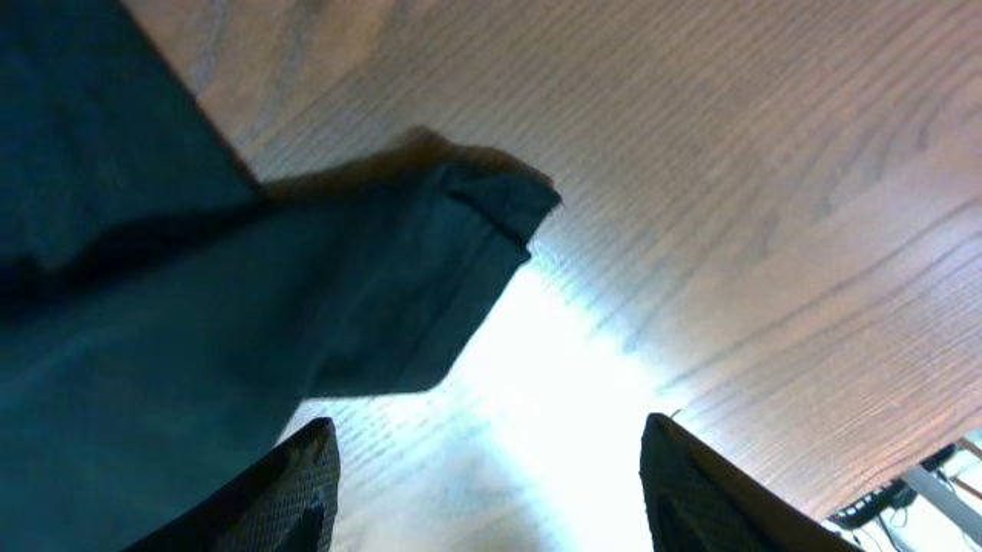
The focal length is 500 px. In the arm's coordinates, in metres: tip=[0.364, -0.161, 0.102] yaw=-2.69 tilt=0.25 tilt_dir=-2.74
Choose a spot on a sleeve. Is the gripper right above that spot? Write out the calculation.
Sleeve: pixel (445, 262)
Where the gripper would land: (416, 242)
Gap right in the image: about 0.010 m
Gap up in the image: about -0.011 m
Image right, in the arm's axes = (cos(yaw), sin(yaw)) = (cos(-2.69), sin(-2.69)) = (-0.900, -0.436)
Image up, in the arm's axes = (-sin(yaw), cos(yaw)) = (0.436, -0.900)
Move = gap right * image right + gap up * image up = 0.010 * (-0.900, -0.436) + (-0.011) * (0.436, -0.900) = (-0.014, 0.006) m
Target = tip + move = (0.364, -0.161) + (-0.014, 0.006) = (0.350, -0.155) m
Distance to move = sqrt((-0.014)^2 + 0.006^2) = 0.015 m
Lined up (within 0.02 m)? 0.015 < 0.02, so yes
